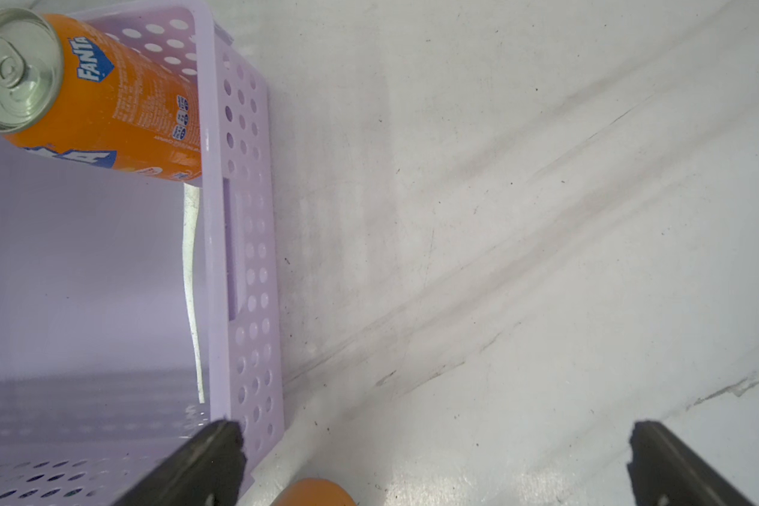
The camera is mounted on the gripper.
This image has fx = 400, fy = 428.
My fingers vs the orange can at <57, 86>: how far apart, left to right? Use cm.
left 17.1 cm
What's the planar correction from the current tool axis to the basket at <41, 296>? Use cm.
left 29.6 cm; down 9.8 cm
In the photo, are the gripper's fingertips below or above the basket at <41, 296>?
below
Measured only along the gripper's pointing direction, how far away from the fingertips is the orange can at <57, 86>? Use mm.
120 mm
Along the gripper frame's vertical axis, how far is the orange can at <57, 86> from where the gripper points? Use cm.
up 5.5 cm
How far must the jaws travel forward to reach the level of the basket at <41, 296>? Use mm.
177 mm
